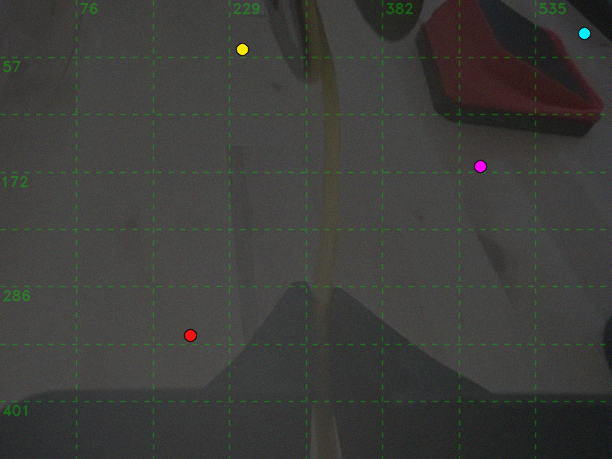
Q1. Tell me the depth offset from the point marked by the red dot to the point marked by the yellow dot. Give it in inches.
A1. 5.1 inches, approximately.

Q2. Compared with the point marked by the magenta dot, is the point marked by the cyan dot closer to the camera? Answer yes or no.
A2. no

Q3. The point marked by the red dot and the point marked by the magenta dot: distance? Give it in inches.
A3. My estimate is 8.0 inches.

